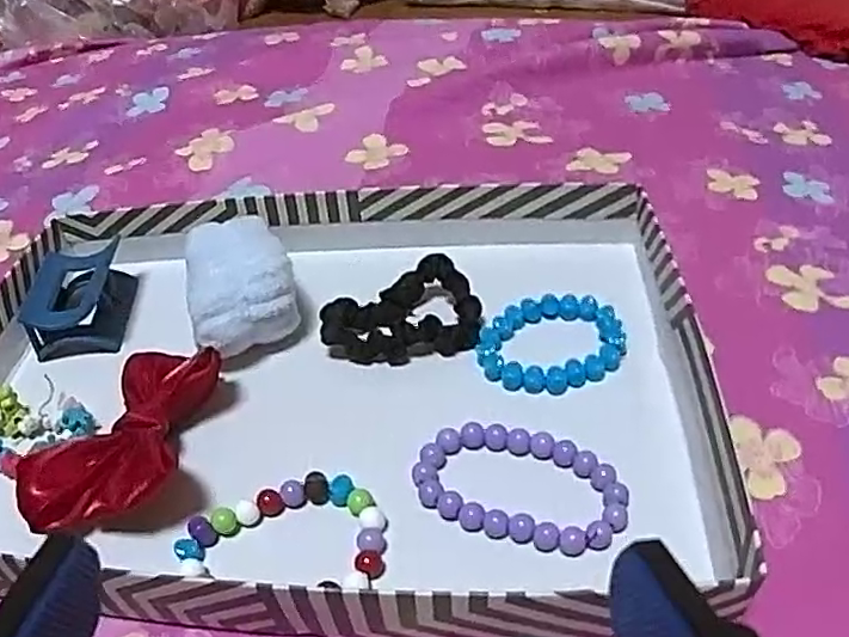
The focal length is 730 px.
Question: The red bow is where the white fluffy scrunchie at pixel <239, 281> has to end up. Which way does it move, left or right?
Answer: left

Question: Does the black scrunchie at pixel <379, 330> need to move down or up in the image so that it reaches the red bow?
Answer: down

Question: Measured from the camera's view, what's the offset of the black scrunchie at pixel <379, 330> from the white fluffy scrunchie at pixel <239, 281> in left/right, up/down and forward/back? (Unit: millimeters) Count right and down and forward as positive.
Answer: [+61, +21, +1]

